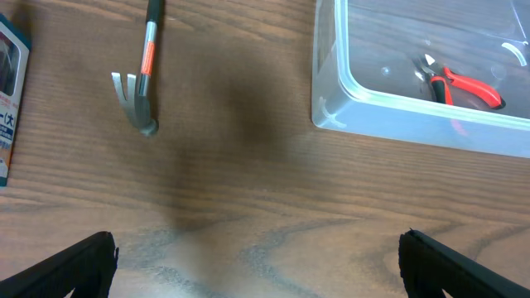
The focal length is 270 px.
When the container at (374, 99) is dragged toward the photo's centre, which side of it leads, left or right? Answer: left
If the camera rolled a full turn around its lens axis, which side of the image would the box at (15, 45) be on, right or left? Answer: left
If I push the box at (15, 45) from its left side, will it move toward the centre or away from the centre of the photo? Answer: toward the centre
